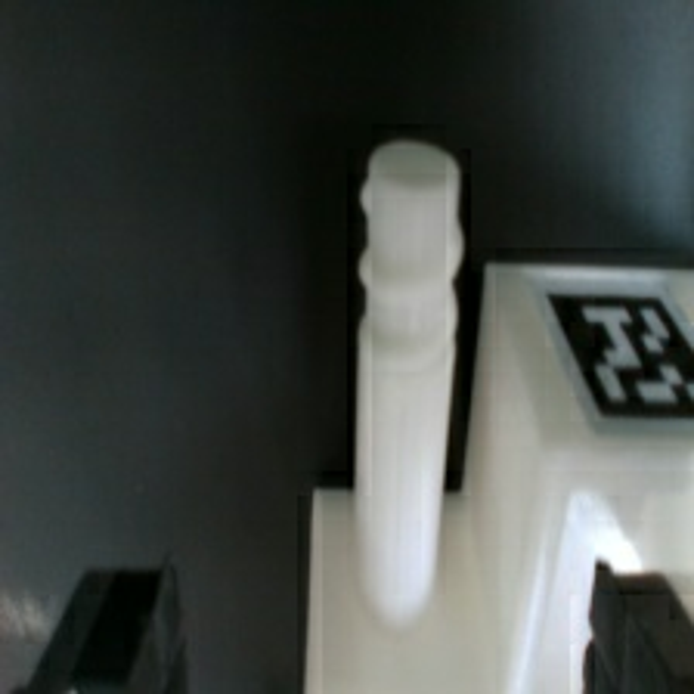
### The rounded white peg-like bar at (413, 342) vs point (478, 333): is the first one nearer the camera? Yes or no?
yes

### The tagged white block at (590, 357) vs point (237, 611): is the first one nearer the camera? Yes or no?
yes

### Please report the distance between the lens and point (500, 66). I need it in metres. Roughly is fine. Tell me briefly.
Point (500, 66) has a depth from the camera of 0.08 m.

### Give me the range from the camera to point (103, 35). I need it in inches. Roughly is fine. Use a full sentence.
Seen from the camera, point (103, 35) lies at a depth of 3 in.

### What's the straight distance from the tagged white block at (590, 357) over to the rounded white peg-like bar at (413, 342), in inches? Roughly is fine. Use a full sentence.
distance from the tagged white block at (590, 357) to the rounded white peg-like bar at (413, 342) is roughly 1 in

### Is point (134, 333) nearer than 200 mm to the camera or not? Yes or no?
yes

